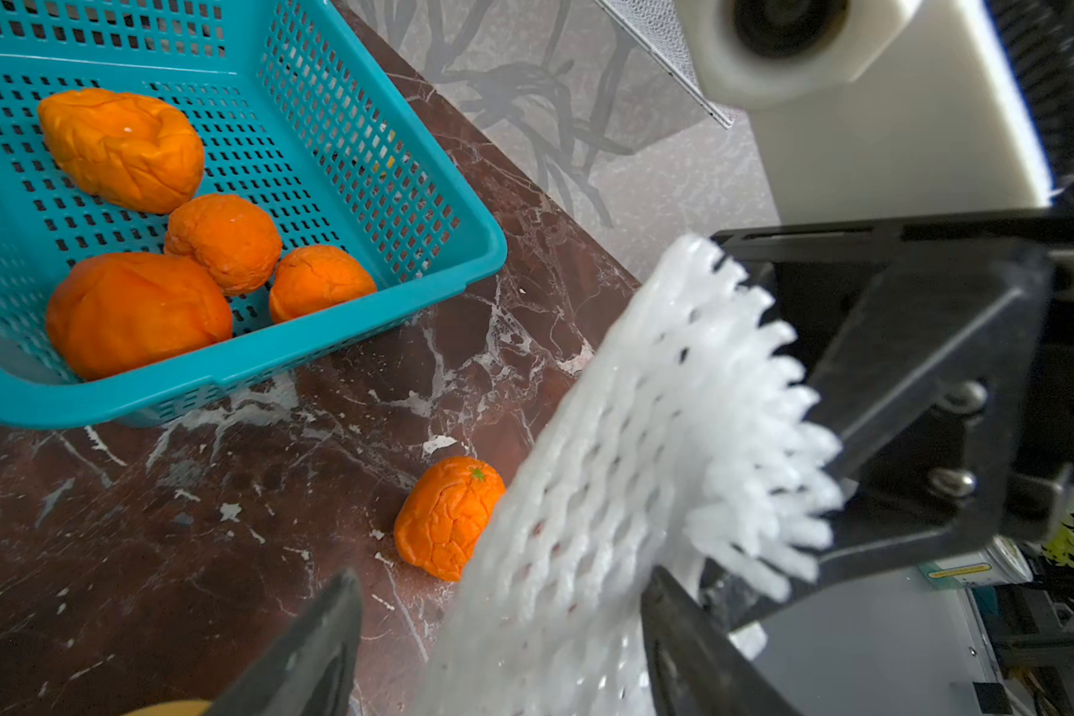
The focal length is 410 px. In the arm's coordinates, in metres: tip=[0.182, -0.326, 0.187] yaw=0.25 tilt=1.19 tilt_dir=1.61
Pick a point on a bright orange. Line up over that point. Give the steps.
Bright orange: at (448, 509)
Spot straight below the gripper: (500, 588)
Offset right in the image ~ 0.029 m (as if seen from straight overhead; perspective puts the point's pixel left of the landing spot)
Offset up in the image ~ 0.058 m
Image right, in the arm's axes = (cos(yaw), sin(yaw)) = (cos(0.25), sin(0.25)) = (0.969, 0.247)
Image up, in the arm's axes = (-sin(yaw), cos(yaw)) = (-0.247, 0.969)
Move = offset right * image right + offset up * image up = 0.029 * (0.969, 0.247) + 0.058 * (-0.247, 0.969) = (0.014, 0.063) m
Goal = tip + move = (0.182, -0.326) + (0.014, 0.063) = (0.196, -0.263) m
Distance to move = sqrt(0.014**2 + 0.063**2) = 0.065 m
Lined up already (within 0.02 m)? 0.065 >= 0.02, so no
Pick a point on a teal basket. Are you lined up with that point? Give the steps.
Teal basket: at (318, 143)
Spot straight below the gripper: (500, 588)
Offset right in the image ~ -0.109 m
Offset up in the image ~ 0.342 m
Image right, in the arm's axes = (cos(yaw), sin(yaw)) = (cos(0.25), sin(0.25)) = (0.969, 0.247)
Image up, in the arm's axes = (-sin(yaw), cos(yaw)) = (-0.247, 0.969)
Move = offset right * image right + offset up * image up = -0.109 * (0.969, 0.247) + 0.342 * (-0.247, 0.969) = (-0.190, 0.304) m
Goal = tip + move = (0.182, -0.326) + (-0.190, 0.304) = (-0.008, -0.022) m
Distance to move = sqrt((-0.190)**2 + 0.304**2) = 0.358 m
Lined up (within 0.02 m)? 0.358 >= 0.02, so no
